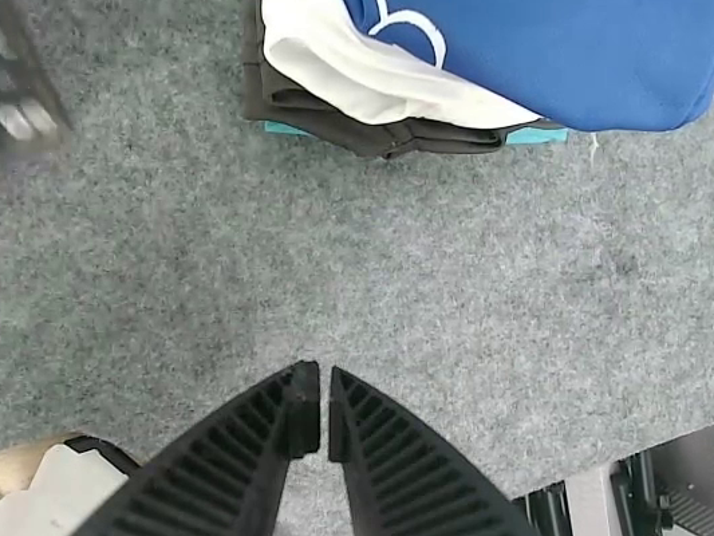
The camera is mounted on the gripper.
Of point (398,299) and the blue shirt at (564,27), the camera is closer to the blue shirt at (564,27).
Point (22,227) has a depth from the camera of 8.9 inches.
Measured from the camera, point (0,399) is 9.0 inches away.
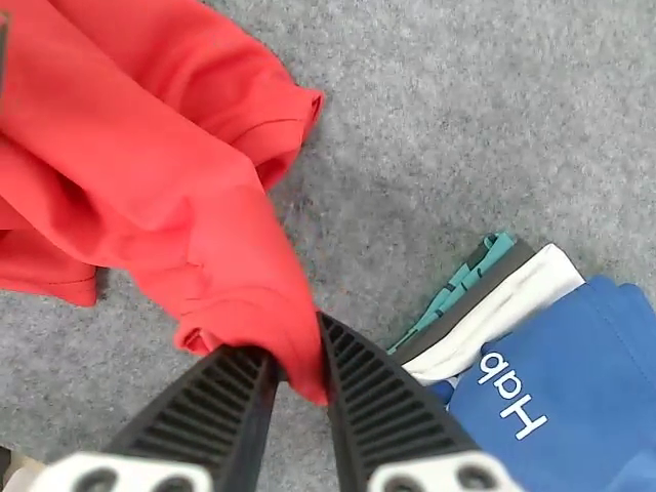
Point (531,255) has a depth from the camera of 11.7 inches.
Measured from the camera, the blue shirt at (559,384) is 10.0 inches away.
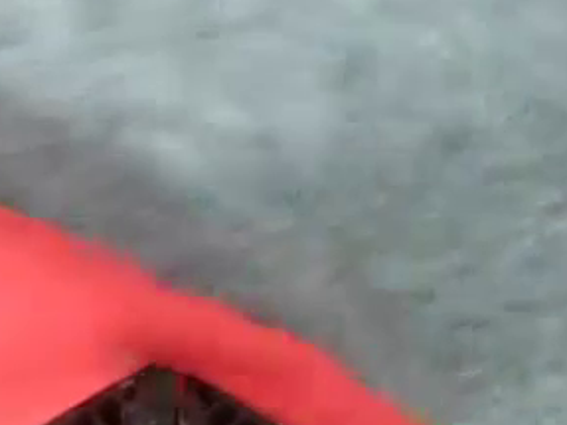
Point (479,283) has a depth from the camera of 5.6 inches.
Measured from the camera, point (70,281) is 5.1 inches away.
